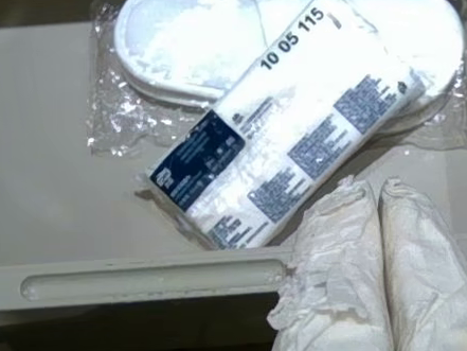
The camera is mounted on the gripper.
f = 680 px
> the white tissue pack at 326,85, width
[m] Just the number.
0.095
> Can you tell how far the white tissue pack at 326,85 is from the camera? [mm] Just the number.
484
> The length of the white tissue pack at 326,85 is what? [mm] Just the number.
193
